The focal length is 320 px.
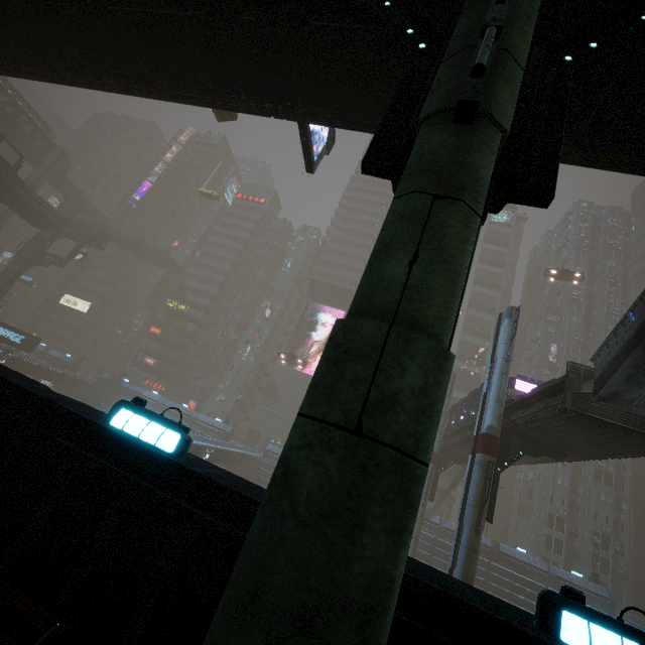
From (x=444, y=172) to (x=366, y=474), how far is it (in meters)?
2.16

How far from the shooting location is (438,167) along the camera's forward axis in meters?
2.45

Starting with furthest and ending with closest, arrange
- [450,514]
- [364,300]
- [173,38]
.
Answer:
[450,514]
[173,38]
[364,300]

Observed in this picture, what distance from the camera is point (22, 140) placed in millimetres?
52750

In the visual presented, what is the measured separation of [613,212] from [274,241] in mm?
75494

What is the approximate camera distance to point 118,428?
4.59 metres

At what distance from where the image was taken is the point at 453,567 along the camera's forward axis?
1573cm

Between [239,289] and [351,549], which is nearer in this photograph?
[351,549]

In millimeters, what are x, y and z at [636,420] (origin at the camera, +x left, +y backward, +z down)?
(-11225, -11531, 3513)

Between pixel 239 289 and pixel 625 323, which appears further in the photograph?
pixel 239 289

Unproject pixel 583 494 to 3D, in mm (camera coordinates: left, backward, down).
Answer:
(-41274, -51094, 27223)

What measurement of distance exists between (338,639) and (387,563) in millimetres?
340

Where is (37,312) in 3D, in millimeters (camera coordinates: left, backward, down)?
(53962, -61125, -1815)

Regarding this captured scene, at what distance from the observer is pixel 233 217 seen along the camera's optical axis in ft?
250

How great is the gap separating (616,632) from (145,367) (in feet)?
228

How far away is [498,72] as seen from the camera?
2.78 m

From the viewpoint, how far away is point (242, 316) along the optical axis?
67.6 m

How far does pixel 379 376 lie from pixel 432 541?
45648 mm

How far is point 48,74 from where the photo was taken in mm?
11664

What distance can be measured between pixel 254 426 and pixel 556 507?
49338 mm

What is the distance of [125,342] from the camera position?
66.1 metres

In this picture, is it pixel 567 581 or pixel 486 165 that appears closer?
pixel 486 165

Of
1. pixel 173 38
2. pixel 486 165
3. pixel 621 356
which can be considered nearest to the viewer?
pixel 486 165
